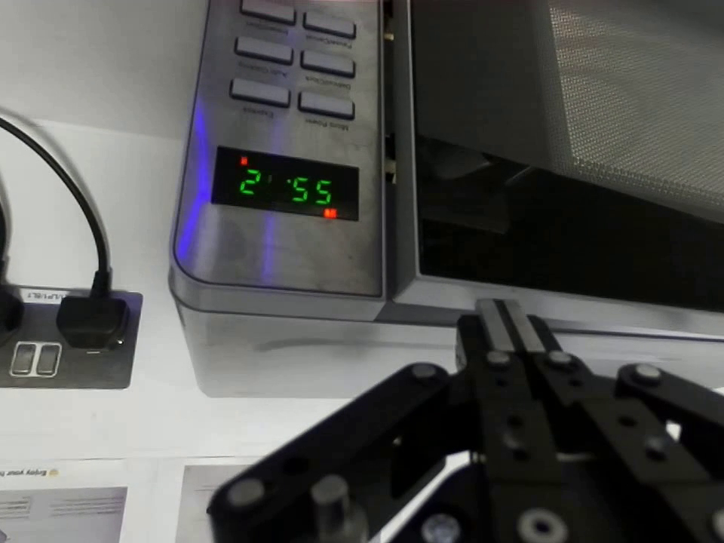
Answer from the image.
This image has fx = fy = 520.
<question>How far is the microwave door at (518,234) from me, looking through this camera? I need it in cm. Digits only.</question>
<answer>19.6</answer>
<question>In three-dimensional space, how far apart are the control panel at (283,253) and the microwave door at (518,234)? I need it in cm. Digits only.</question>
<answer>8.9</answer>
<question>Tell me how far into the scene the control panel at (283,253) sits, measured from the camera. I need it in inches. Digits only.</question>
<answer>7.5</answer>
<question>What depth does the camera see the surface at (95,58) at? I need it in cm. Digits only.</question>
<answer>43.1</answer>
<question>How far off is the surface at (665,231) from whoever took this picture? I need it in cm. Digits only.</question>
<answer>22.5</answer>
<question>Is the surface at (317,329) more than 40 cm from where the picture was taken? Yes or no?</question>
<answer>No.</answer>
